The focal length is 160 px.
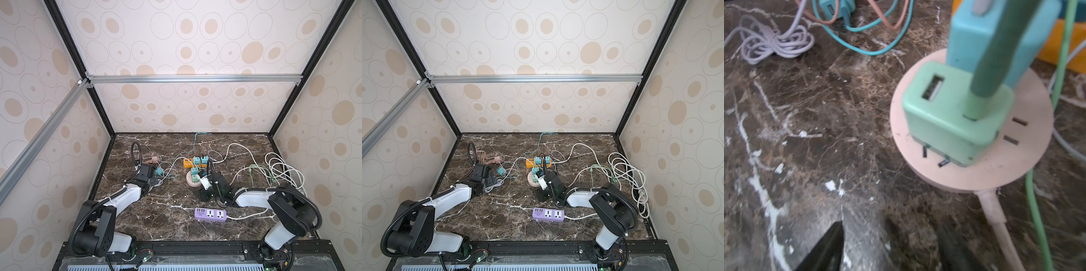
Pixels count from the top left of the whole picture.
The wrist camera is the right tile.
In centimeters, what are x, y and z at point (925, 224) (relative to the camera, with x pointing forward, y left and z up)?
(12.0, -1.4, -6.2)

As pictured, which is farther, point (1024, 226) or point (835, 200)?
point (835, 200)

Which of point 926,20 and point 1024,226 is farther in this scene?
point 926,20

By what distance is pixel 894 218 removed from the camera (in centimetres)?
12.4

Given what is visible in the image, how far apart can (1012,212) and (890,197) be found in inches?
3.31

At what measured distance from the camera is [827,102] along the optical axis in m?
0.170

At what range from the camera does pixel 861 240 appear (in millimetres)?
122

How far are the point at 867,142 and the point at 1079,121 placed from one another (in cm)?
16.1

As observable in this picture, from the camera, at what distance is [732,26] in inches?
10.07

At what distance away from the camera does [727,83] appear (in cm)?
21.1

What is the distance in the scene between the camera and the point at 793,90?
0.184 metres

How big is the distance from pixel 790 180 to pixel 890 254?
0.368 ft

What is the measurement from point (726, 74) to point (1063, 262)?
1.338ft

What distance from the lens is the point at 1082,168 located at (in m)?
0.118

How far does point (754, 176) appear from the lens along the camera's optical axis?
0.155 meters

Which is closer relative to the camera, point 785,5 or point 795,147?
point 795,147

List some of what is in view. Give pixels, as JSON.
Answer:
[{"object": "green cable", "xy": [992, 56]}]

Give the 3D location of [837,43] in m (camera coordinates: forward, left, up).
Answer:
(0.197, 0.086, 0.109)
